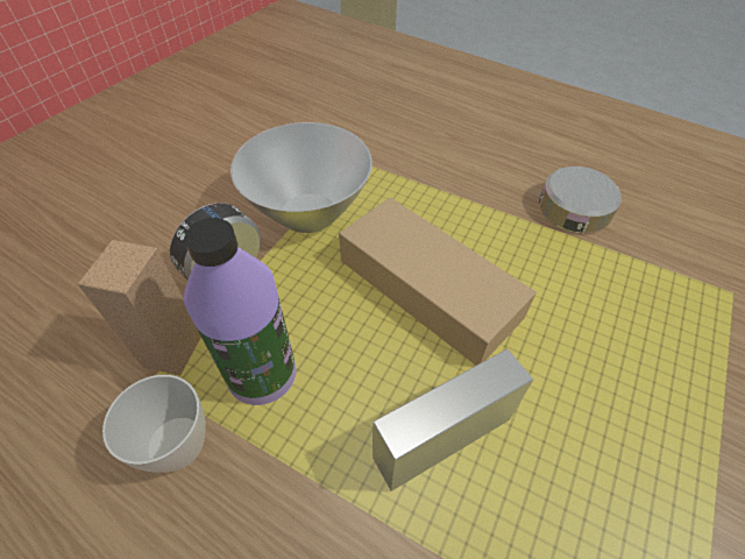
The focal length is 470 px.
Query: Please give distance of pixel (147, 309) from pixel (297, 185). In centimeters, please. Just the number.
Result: 26.7
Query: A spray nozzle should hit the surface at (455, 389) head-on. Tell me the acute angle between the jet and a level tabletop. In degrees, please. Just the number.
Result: 90
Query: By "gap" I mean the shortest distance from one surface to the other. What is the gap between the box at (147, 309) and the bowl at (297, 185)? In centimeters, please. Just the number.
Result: 11.6
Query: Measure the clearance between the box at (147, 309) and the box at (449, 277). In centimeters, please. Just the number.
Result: 16.1
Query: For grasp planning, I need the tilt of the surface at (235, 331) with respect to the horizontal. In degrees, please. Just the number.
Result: 90
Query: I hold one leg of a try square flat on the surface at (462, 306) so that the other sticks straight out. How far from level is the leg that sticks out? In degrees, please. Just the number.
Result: 90
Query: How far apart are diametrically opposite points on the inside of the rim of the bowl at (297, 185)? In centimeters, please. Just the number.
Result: 14.6
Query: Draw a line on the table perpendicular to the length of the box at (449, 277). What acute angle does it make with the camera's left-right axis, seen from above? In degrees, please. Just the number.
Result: 46
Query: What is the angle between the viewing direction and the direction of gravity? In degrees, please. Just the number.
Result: 38
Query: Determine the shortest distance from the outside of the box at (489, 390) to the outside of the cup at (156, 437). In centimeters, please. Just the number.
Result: 12.9
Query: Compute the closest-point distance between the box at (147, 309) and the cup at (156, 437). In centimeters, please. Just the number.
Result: 2.9
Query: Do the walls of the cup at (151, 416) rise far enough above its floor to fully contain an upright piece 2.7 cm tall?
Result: yes
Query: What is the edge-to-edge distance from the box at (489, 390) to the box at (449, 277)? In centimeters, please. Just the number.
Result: 2.4
